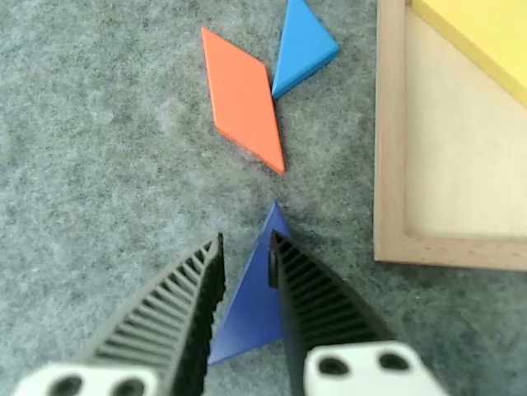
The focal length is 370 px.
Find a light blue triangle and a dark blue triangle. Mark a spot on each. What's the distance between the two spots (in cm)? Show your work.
Light blue triangle: pixel (301, 49), depth ≈ 15.7 cm
Dark blue triangle: pixel (251, 313), depth ≈ 13.7 cm
Difference in the image plane ≈ 10.7 cm
Depth difference = 15.7 - 13.7 = 2.0 cm
Distance = √(difference in the image plane² + depth difference²) = √(10.7² + 2.0²) = 10.9 cm
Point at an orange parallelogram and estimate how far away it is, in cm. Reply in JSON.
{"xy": [243, 99], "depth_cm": 15.6}
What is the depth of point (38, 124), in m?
0.172
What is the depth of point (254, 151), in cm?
15.1
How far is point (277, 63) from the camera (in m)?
0.158
